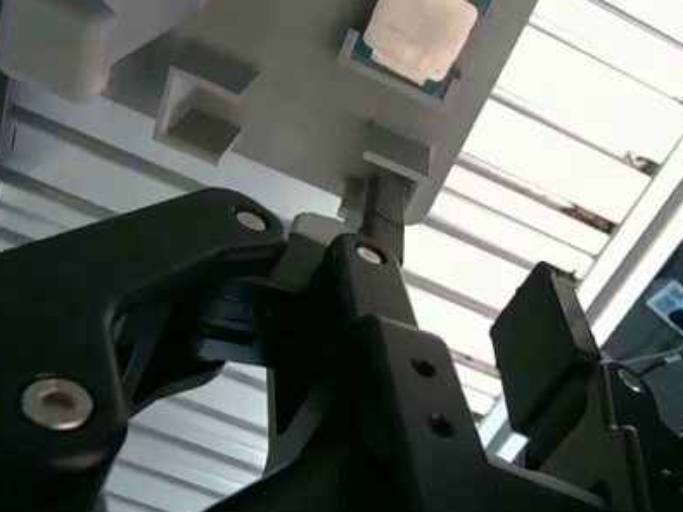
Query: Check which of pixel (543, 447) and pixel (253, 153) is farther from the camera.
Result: pixel (253, 153)
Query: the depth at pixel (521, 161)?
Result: approx. 361 millimetres
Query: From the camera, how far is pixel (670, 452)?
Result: approx. 95 millimetres
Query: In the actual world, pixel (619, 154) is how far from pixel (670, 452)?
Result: approx. 288 millimetres
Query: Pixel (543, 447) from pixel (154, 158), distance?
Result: approx. 316 millimetres
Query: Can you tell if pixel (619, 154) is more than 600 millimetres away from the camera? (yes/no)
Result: no
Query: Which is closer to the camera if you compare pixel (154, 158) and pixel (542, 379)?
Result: pixel (542, 379)
